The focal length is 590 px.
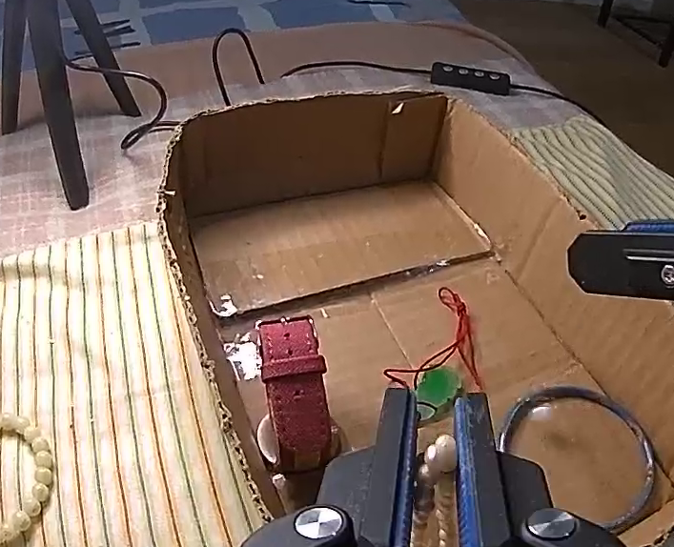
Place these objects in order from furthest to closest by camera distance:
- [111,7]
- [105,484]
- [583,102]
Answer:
1. [583,102]
2. [111,7]
3. [105,484]

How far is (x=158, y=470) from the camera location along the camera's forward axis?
221 millimetres

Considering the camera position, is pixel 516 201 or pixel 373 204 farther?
pixel 373 204

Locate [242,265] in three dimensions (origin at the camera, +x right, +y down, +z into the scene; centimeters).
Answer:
(-4.8, -0.4, 29.8)

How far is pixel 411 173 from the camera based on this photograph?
360 millimetres

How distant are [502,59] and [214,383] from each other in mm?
469

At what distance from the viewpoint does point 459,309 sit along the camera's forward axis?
28.4 cm

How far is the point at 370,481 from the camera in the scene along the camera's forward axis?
3.62 inches

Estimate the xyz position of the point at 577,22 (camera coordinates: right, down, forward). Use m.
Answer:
(0.797, -0.864, 1.756)

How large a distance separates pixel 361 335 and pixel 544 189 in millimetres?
116

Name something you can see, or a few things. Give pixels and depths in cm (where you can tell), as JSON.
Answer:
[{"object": "strand", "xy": [437, 487]}, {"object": "box", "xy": [315, 154], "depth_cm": 33.1}]

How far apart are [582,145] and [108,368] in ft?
1.181

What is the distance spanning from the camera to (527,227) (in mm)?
293

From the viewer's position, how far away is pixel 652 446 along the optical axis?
22.7 cm

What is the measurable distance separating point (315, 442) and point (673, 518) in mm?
125

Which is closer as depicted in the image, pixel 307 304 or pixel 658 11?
pixel 307 304

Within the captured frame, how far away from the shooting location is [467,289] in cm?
29.9

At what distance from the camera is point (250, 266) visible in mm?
297
